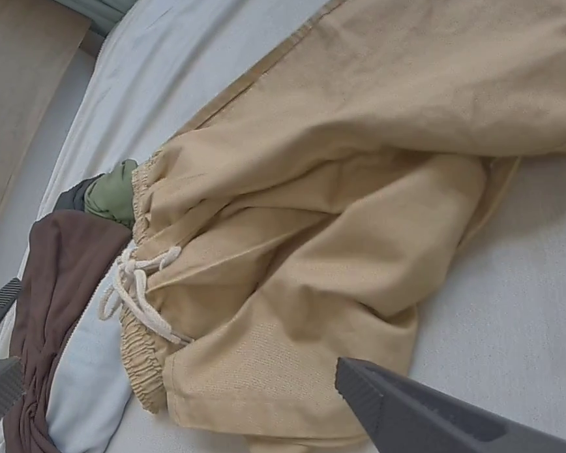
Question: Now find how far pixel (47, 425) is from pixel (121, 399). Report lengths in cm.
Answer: ~11.3 cm

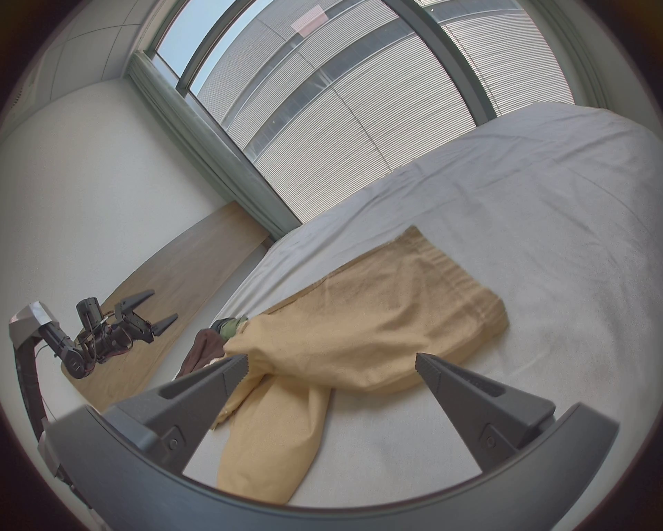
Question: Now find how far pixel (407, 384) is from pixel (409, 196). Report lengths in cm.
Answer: ~44.9 cm

